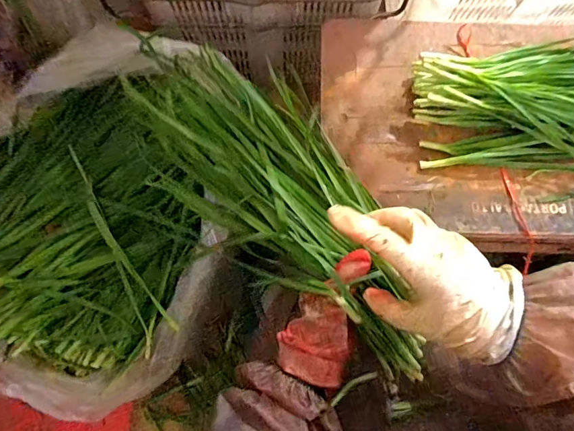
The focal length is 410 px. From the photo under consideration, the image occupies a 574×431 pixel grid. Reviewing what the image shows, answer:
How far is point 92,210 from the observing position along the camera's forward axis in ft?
1.814

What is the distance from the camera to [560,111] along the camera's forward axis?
0.493m

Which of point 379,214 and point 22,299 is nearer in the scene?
point 379,214

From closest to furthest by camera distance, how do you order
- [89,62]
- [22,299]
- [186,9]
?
[22,299], [89,62], [186,9]

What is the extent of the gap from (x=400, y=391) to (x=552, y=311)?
0.750ft

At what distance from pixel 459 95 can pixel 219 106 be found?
0.290m

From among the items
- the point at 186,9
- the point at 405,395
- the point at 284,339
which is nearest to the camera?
the point at 284,339

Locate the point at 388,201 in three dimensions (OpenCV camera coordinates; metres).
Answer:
(0.135, -0.019, 0.534)

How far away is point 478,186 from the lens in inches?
21.00

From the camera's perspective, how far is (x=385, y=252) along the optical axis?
0.935ft

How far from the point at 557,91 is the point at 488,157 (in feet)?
0.355

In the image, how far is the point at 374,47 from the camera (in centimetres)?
58.1

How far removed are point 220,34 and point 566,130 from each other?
572 mm

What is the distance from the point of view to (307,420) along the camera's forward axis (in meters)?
0.331

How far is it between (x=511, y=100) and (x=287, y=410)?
432 mm

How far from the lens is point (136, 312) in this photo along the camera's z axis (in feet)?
1.813

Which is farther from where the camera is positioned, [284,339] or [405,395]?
[405,395]

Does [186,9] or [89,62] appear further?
[186,9]

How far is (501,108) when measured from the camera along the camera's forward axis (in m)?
0.507

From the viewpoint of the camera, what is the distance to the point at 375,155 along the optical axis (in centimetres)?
55.0

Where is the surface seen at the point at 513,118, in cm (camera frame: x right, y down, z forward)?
(28.9, -12.3, 51.1)

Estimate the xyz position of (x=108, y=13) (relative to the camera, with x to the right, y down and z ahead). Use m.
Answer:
(-0.286, -0.324, 0.662)

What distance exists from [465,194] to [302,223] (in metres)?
0.269
